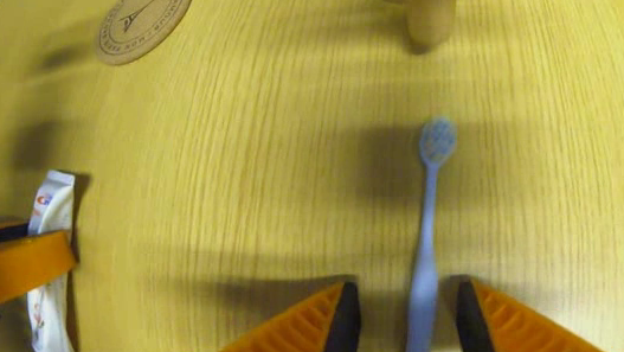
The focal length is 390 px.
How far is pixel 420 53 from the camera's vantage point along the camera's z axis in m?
0.175

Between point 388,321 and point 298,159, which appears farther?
point 298,159

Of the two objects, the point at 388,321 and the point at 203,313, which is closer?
the point at 388,321

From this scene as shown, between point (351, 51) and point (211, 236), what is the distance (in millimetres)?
128

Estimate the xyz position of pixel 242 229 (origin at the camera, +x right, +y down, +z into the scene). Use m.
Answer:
(-0.034, 0.029, 0.180)

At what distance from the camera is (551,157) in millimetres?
143

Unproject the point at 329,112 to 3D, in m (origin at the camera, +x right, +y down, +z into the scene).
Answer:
(0.008, -0.035, 0.182)

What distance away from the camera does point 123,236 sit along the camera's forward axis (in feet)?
0.660

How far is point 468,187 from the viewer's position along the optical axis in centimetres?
15.2

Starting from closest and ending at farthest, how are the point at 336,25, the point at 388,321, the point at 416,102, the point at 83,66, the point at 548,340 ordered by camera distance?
the point at 548,340 → the point at 388,321 → the point at 416,102 → the point at 336,25 → the point at 83,66

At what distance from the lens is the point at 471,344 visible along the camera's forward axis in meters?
0.109

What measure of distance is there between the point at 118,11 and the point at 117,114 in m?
0.116

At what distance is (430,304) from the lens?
0.463ft

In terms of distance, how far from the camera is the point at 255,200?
18.2cm

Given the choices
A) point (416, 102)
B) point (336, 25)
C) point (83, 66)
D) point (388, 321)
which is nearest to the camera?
point (388, 321)

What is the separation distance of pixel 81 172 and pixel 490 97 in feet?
0.836

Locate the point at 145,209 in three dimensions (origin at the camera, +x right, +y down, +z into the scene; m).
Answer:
(-0.095, 0.024, 0.201)

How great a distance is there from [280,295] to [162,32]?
20.3 centimetres

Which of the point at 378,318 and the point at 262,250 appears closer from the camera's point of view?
the point at 378,318

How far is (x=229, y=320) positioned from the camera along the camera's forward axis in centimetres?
17.1

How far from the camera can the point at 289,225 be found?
17.4 cm

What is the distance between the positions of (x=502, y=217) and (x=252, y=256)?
4.47 inches

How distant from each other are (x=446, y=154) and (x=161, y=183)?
15.0cm
